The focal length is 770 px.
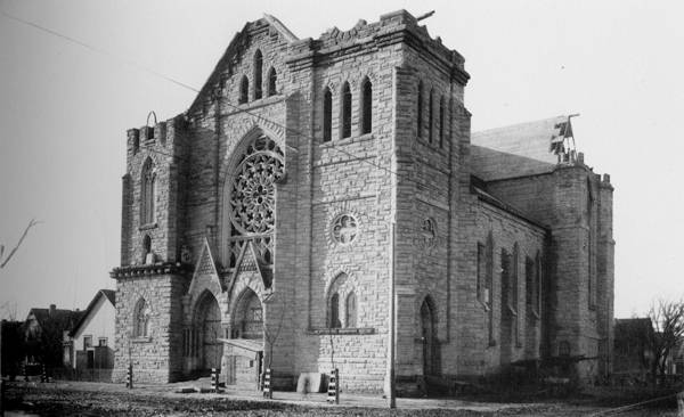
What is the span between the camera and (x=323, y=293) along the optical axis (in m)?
30.7

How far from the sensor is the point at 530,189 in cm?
4675

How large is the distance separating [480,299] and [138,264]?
642 inches

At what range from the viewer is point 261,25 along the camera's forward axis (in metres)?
35.2

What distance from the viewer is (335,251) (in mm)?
30703

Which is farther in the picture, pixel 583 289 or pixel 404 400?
pixel 583 289

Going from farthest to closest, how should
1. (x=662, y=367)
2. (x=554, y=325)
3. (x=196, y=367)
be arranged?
(x=662, y=367) → (x=554, y=325) → (x=196, y=367)

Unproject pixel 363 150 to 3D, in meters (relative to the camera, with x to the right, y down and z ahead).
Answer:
(0.84, -2.29, 30.55)

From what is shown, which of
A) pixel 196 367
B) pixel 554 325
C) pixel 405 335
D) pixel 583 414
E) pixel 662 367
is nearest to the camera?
pixel 583 414

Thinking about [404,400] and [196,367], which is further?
[196,367]

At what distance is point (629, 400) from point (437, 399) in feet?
30.3

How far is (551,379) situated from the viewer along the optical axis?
37.9m

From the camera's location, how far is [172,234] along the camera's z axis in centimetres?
3584

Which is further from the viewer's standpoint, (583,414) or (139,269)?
(139,269)

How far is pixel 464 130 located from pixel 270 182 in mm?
8960

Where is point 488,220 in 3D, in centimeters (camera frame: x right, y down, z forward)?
(727, 59, 3812)

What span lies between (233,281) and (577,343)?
21.4m

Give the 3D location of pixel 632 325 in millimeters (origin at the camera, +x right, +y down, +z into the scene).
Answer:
(26240, 10568, 69438)

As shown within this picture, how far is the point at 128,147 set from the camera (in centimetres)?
3878

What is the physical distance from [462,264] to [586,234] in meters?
16.5

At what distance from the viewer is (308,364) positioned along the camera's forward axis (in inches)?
1203

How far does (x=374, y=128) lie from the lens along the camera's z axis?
99.5 ft

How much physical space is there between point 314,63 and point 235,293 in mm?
10431
